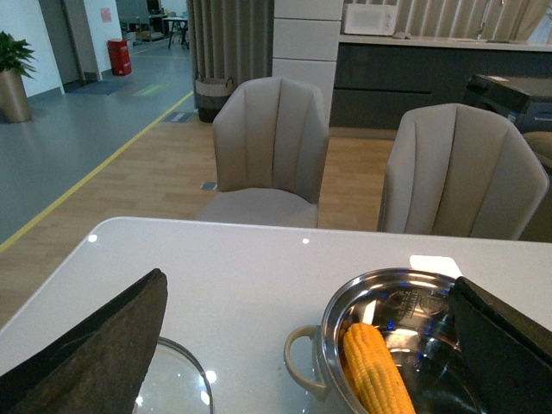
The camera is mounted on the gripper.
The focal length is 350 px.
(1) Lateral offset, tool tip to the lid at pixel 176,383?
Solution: 0.137 meters to the left
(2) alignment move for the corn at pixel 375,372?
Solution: 0.092 meters to the right and 0.242 meters down
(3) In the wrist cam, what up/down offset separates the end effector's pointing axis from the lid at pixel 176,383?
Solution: 0.344 meters down
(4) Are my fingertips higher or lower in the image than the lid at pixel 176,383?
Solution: higher
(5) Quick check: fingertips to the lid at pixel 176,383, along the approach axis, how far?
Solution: 0.197 meters
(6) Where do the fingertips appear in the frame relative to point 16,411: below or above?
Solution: above
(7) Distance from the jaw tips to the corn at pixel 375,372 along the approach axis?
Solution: 0.141 meters
